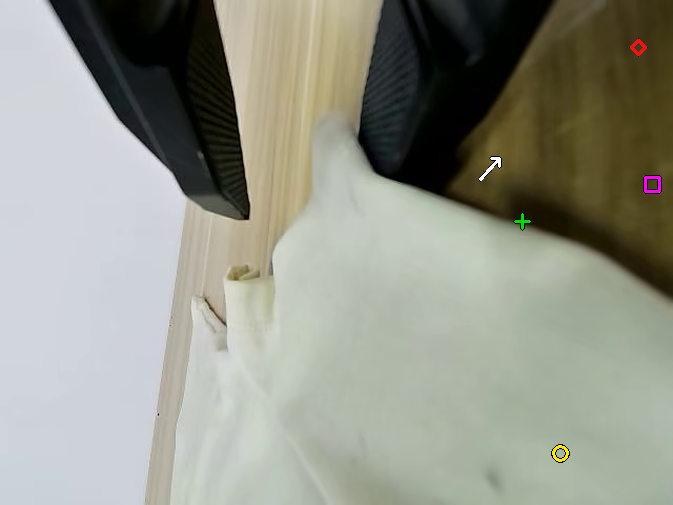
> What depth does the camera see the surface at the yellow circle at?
approx. 6.2 cm
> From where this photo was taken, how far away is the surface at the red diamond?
approx. 6.2 cm
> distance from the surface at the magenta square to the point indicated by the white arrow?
approx. 2.8 cm
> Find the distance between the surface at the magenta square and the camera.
approx. 6.1 cm
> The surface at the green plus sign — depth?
approx. 6.9 cm
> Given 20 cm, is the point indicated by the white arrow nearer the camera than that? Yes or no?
yes
